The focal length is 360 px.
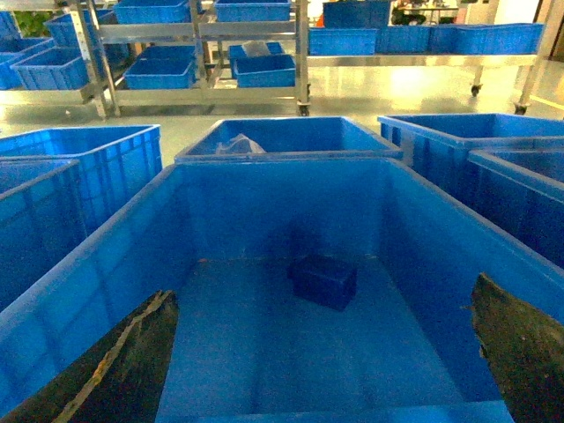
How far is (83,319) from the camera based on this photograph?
0.788ft

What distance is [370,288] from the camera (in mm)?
466

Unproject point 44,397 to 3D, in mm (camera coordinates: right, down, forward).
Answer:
(-44, 32, 64)

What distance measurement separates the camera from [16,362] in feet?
0.595

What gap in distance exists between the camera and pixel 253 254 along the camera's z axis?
54.7 centimetres

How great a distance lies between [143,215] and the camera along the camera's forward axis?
353 millimetres

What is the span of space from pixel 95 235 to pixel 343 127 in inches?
29.77

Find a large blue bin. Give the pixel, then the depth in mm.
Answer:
(107, 256), 276 mm

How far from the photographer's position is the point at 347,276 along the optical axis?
41.9cm

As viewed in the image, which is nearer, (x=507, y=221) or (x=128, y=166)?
(x=507, y=221)

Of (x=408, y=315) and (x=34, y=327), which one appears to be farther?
(x=408, y=315)

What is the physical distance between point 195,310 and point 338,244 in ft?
0.750

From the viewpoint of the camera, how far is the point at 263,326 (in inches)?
16.36

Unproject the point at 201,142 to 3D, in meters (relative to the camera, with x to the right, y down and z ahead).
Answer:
(-0.162, -0.144, 0.653)

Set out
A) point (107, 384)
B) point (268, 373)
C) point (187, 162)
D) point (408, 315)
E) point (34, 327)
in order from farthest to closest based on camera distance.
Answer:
point (187, 162), point (408, 315), point (268, 373), point (34, 327), point (107, 384)

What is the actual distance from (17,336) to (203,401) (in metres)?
0.187

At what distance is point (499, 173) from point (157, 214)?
1.366 feet

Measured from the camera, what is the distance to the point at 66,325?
0.729ft
